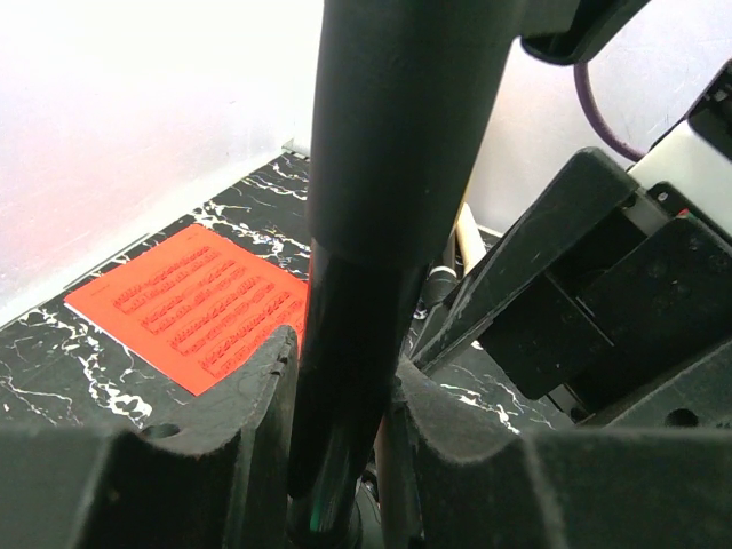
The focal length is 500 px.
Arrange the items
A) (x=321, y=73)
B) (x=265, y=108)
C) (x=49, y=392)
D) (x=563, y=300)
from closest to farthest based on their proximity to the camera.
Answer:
(x=321, y=73), (x=563, y=300), (x=49, y=392), (x=265, y=108)

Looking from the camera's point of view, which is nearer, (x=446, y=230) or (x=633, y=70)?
(x=446, y=230)

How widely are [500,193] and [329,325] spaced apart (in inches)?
29.94

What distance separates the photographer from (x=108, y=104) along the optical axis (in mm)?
555

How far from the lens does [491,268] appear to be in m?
0.180

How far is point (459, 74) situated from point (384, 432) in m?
0.067

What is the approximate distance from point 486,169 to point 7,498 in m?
0.816

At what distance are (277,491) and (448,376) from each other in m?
0.480

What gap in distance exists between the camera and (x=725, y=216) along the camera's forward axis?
0.169 meters

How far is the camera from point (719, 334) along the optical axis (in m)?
0.166

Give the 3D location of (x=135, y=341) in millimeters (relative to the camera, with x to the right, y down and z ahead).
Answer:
(-251, 73, 523)

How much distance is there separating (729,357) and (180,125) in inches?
26.44

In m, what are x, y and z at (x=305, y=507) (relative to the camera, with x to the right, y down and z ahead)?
(-0.015, 0.059, 0.123)

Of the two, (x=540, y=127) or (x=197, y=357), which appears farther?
(x=540, y=127)

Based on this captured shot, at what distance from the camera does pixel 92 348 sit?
50.6cm

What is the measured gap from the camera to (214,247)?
2.176 feet

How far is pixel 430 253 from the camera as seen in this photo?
84 mm

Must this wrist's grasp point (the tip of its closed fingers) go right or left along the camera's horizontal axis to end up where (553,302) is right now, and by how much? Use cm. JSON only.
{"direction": "right", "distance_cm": 8.1}

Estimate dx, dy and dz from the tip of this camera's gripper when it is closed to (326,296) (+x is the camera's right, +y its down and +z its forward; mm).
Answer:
(3, -15, -60)

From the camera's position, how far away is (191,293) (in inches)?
23.32

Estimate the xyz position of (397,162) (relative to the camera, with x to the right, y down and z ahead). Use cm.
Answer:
(0.4, -1.6, 7.2)

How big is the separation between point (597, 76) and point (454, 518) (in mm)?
736

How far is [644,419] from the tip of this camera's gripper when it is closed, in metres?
0.104

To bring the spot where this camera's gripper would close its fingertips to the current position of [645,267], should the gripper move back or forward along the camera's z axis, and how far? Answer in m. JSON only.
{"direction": "forward", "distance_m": 0.025}

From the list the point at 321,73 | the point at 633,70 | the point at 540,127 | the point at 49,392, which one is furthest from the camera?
the point at 540,127

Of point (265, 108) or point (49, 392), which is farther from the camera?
point (265, 108)

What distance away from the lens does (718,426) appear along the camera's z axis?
0.517 ft
